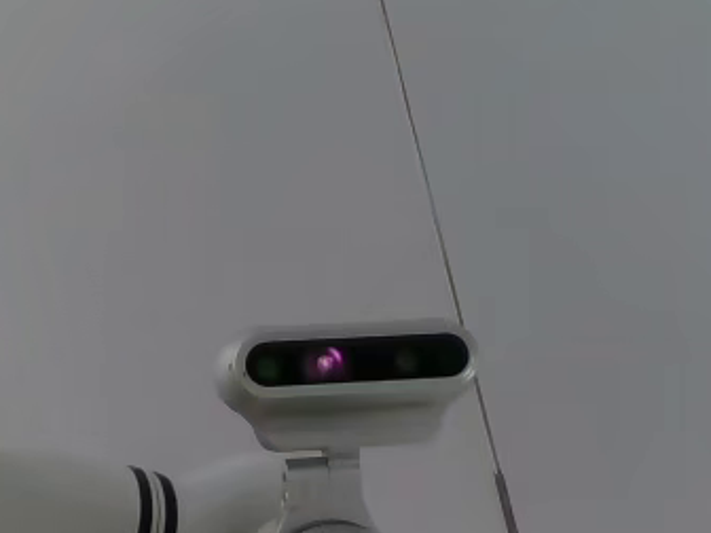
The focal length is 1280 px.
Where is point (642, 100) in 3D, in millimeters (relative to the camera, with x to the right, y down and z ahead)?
(179, -104, 828)

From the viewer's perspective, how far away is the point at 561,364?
0.809 meters

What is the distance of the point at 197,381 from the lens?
0.800 metres

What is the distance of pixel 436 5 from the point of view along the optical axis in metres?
0.832

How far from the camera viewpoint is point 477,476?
0.801 m

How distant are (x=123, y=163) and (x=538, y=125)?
26.4 centimetres

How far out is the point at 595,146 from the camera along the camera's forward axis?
2.705 ft

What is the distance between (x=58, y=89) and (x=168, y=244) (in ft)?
0.402

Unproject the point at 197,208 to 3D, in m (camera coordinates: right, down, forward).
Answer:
(-0.100, -0.037, 0.813)

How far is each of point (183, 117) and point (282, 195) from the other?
81 mm

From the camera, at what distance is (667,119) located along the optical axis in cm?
82.7

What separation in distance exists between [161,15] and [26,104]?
104mm

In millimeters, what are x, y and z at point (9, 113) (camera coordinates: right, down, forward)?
(-222, -98, 817)

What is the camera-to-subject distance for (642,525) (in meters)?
0.799

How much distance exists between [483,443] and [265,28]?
298mm

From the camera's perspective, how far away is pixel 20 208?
0.810 metres

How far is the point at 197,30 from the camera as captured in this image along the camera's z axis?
82.6 centimetres

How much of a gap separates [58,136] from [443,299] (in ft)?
0.875
